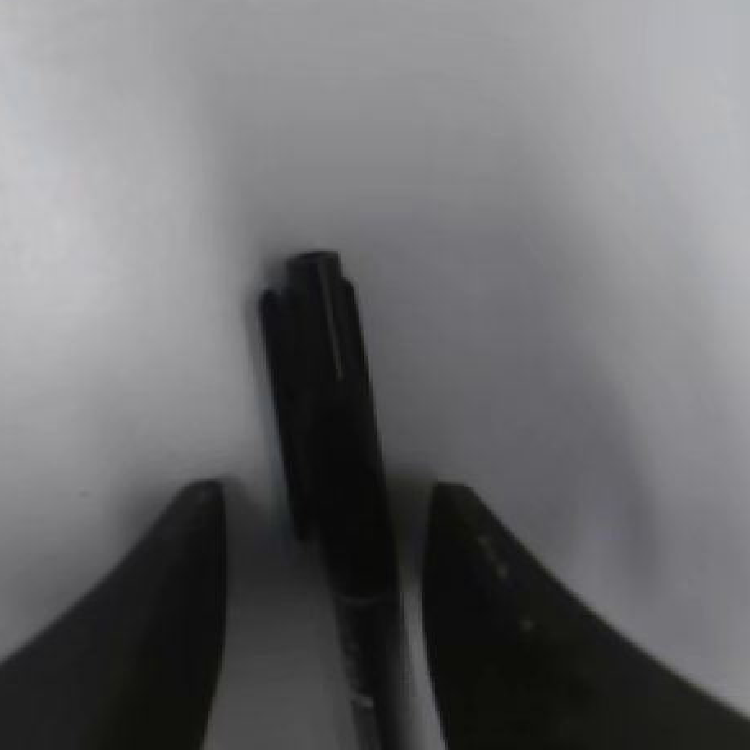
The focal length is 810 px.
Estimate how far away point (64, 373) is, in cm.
11.0
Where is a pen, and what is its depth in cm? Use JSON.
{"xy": [312, 327], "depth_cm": 10.4}
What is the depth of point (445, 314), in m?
0.114
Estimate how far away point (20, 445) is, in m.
0.112
